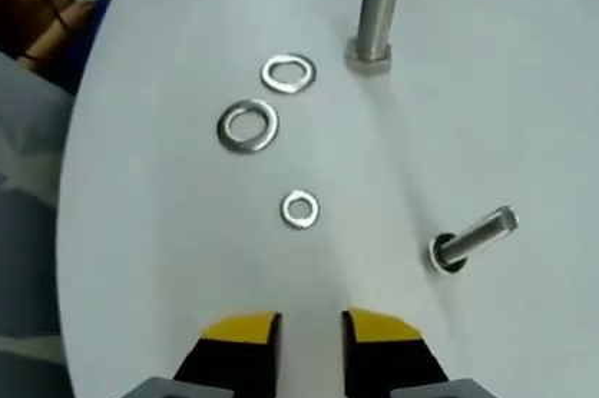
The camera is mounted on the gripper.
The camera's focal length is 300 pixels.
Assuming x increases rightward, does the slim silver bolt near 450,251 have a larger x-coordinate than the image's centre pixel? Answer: yes
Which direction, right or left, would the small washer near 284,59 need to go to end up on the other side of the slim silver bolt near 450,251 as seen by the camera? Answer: right
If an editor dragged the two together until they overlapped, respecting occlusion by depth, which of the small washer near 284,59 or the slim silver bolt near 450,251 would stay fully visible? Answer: the slim silver bolt
